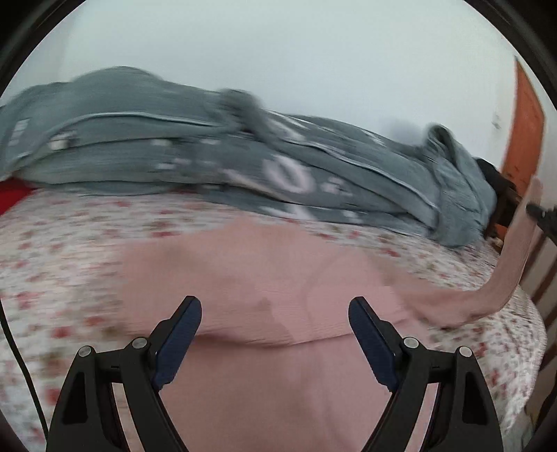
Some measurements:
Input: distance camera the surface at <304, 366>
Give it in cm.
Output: Roughly 17.4 cm from the viewpoint.
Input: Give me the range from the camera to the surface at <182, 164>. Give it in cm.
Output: The depth is 36.3 cm.
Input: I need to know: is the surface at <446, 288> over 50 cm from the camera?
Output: No
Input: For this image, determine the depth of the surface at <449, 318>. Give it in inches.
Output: The camera is 9.8 in from the surface at <449, 318>.
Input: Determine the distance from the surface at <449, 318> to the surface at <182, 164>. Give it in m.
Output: Somewhere around 0.549 m.
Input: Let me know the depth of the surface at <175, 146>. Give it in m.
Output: Its depth is about 0.352 m.
